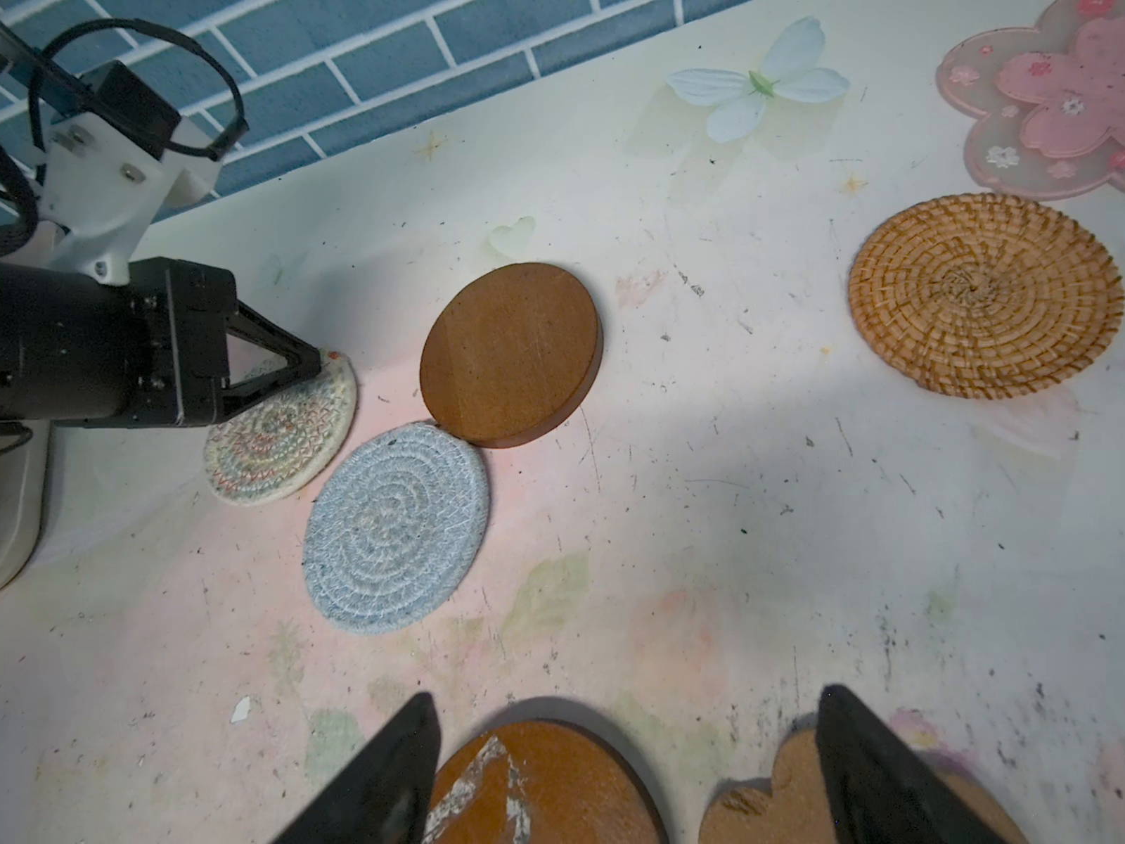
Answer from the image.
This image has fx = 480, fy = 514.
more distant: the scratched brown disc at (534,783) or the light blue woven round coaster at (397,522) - The light blue woven round coaster
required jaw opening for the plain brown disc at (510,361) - 0.108 m
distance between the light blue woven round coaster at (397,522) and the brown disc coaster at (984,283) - 0.309 m
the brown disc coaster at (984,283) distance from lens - 0.222 m
